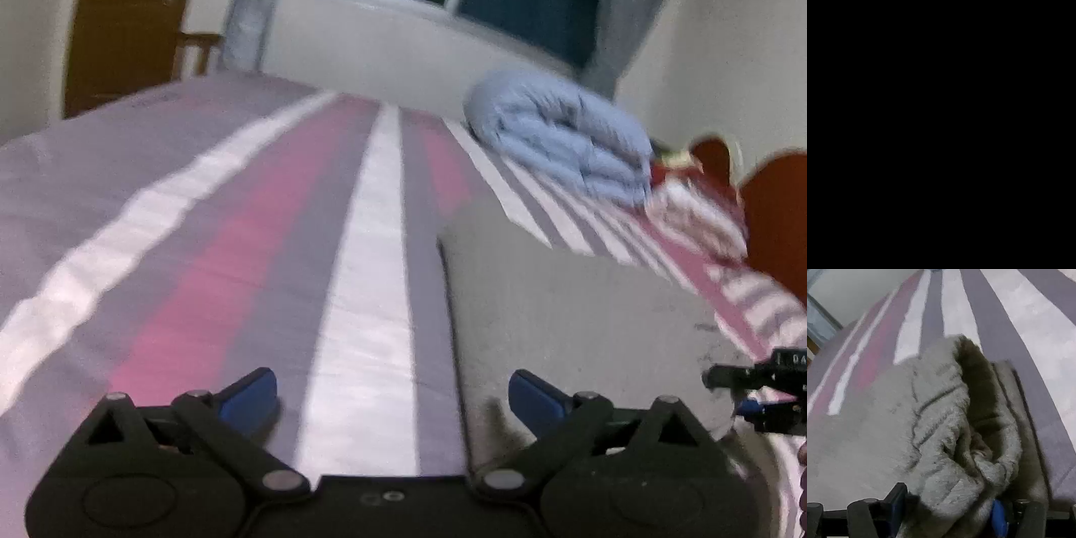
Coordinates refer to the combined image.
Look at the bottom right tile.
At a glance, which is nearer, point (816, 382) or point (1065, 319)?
point (1065, 319)

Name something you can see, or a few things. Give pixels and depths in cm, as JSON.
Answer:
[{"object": "pants", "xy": [961, 475], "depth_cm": 11.9}]

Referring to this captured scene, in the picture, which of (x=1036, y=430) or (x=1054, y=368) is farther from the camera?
(x=1054, y=368)

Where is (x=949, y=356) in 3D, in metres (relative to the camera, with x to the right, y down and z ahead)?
(0.006, -0.034, 0.184)

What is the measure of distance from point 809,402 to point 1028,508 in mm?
790

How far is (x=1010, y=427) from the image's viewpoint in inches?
6.57

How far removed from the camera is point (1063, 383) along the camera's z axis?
0.197 metres

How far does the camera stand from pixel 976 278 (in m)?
0.496

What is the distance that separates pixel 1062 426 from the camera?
0.572ft

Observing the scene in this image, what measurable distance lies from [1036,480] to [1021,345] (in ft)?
0.523

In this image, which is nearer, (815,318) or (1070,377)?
(1070,377)

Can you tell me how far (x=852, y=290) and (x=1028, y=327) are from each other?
164.0cm

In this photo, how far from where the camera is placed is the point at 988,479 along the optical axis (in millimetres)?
123

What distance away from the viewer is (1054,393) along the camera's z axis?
197 millimetres

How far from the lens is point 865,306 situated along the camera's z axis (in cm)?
166.6

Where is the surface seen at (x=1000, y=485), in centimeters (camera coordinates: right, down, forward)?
(3.0, 4.1, 12.4)

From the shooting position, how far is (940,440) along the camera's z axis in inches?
5.31

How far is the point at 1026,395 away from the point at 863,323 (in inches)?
36.61
